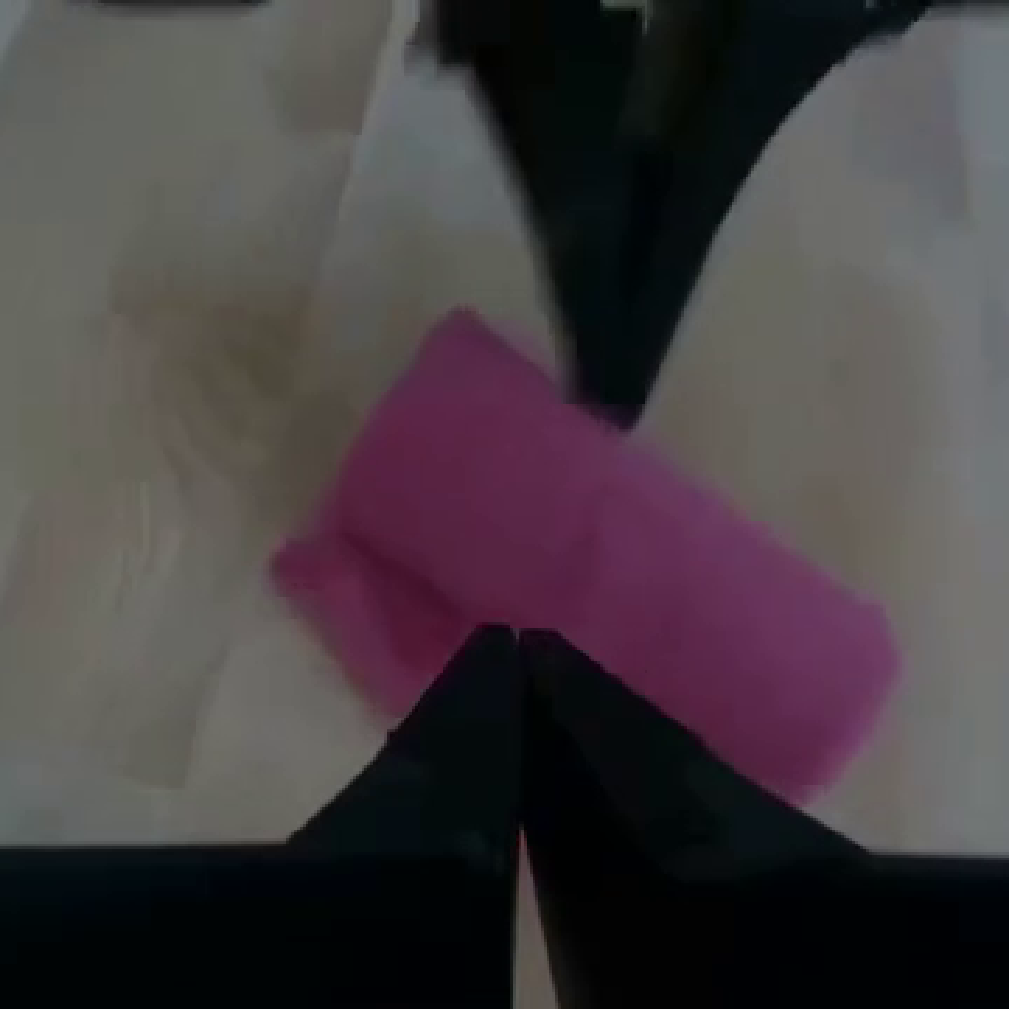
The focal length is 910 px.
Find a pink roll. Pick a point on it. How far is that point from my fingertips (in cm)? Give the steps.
Where the fingertips would meet: pixel (516, 664), depth ≈ 10.9 cm
Pink roll: pixel (505, 517), depth ≈ 16.4 cm
Forward = object depth − fingertip depth = 16.4 − 10.9 = 5.5 cm
Right of the fingertips ≈ 0.3 cm
Down from the fingertips ≈ -1.7 cm
Distance = √(forward² + right² + down²) = √(5.5² + 0.3² + (-1.7)²) = 5.8 cm
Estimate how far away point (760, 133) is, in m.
0.145
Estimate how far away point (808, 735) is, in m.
0.158
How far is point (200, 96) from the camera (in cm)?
22.6
